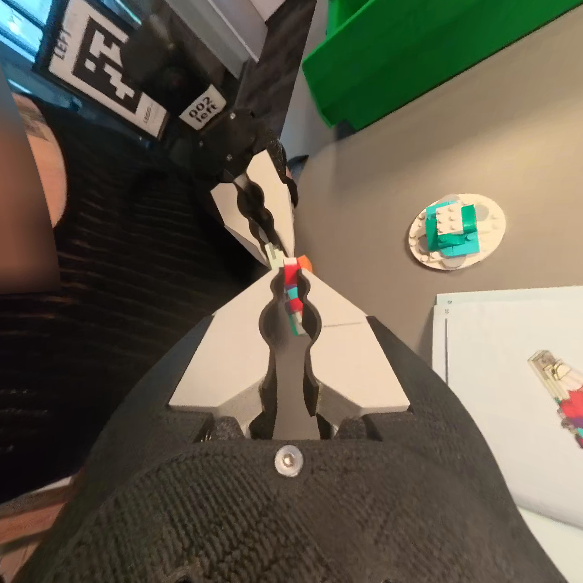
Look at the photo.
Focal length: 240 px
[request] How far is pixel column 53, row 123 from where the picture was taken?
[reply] 243 millimetres
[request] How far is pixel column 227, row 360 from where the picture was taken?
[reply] 77 millimetres
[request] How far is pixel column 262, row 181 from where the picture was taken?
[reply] 212 millimetres
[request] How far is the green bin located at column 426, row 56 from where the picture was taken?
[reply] 214 millimetres
